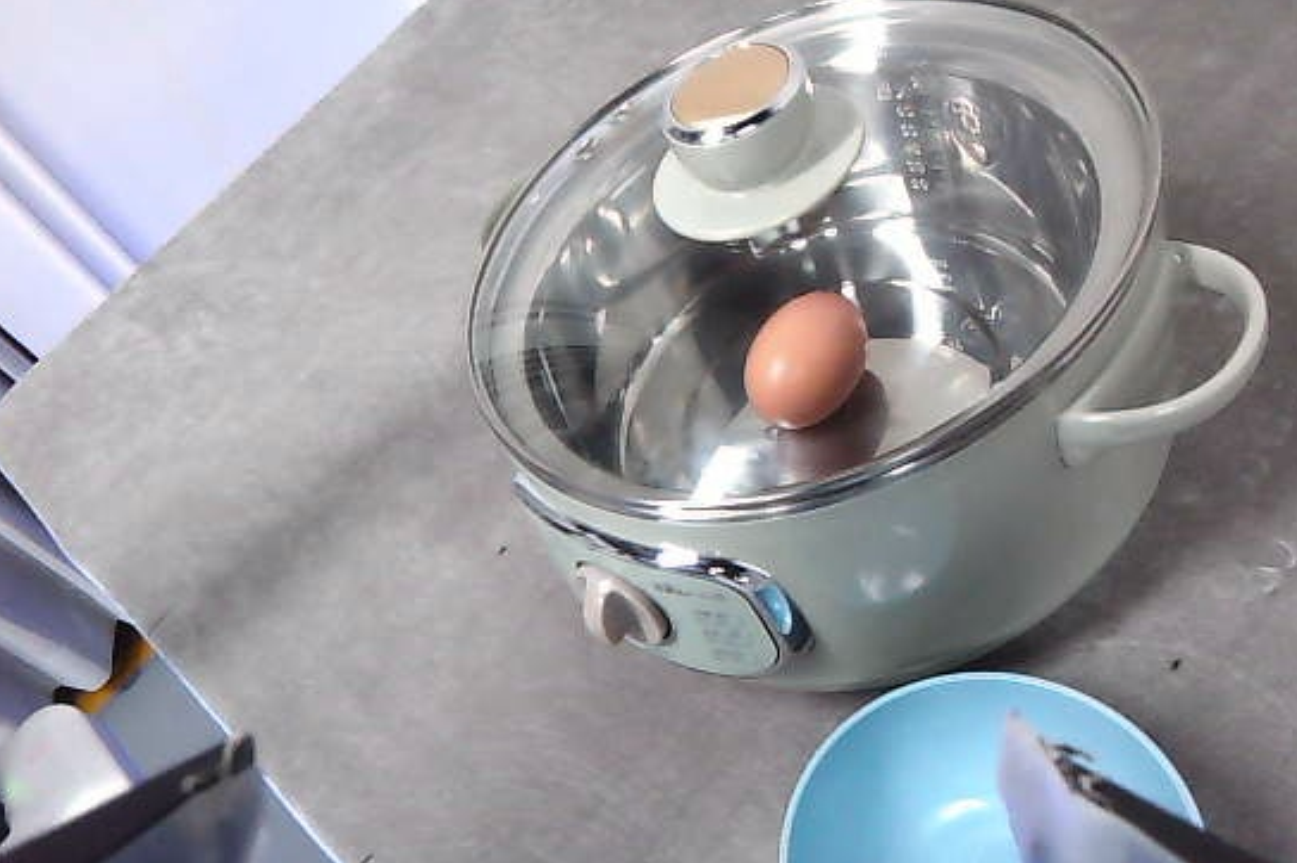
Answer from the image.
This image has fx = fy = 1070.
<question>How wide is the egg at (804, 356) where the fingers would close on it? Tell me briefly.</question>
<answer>Probably around 0.053 m.</answer>
